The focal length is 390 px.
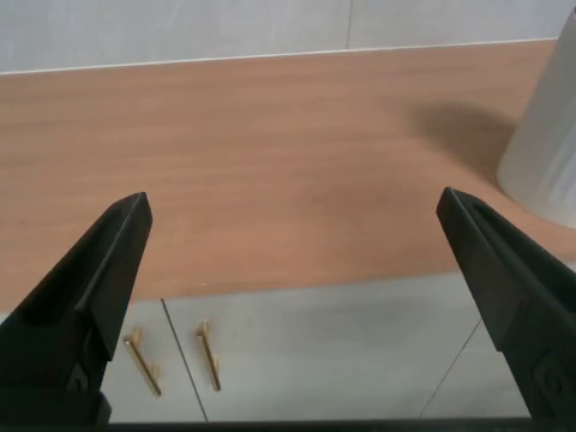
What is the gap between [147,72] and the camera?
0.743m

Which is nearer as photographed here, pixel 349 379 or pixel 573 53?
pixel 573 53

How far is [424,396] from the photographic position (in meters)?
0.718

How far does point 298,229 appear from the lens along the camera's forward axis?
1.374 ft

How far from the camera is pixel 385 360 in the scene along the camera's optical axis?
1.850ft

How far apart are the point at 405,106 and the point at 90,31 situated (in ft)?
1.961

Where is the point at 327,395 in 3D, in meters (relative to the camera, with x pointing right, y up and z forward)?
(0.063, -0.294, 0.636)

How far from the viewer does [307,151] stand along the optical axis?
0.534 m

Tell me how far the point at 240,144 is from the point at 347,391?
432mm

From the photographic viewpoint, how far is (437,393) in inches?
27.94

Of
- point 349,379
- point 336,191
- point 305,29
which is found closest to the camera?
point 336,191

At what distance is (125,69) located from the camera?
754 millimetres

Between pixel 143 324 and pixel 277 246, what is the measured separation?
160 mm

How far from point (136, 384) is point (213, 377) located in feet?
0.350

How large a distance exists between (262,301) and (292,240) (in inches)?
2.75

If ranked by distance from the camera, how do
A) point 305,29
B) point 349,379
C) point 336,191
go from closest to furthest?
point 336,191
point 349,379
point 305,29

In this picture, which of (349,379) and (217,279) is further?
(349,379)

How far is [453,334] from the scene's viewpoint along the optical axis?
532mm

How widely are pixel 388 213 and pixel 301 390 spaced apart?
33.5cm

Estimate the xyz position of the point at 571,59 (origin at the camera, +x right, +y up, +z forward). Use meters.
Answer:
(0.254, 0.141, 0.359)

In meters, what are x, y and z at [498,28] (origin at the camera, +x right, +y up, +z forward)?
(0.445, 0.398, 0.842)

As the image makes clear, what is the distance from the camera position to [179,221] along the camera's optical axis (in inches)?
16.74

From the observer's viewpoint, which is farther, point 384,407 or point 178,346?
point 384,407
